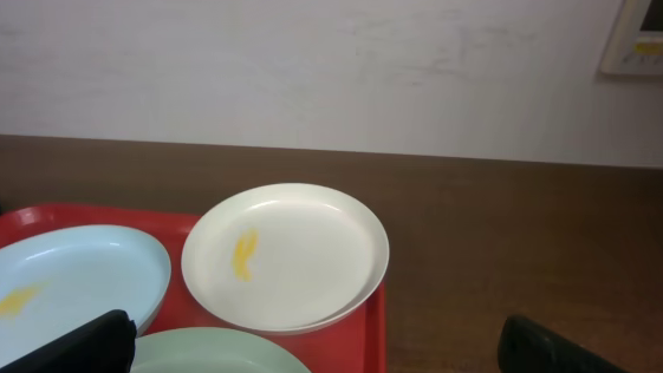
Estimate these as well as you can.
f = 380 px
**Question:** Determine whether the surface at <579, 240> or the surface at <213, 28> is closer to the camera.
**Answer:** The surface at <579, 240>

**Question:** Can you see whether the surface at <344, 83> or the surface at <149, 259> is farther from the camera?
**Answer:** The surface at <344, 83>

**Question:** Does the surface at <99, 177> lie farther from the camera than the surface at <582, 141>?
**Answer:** No

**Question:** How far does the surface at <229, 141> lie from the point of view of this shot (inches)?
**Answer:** 25.1 inches

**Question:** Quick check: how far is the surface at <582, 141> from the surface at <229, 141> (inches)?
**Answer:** 22.1 inches

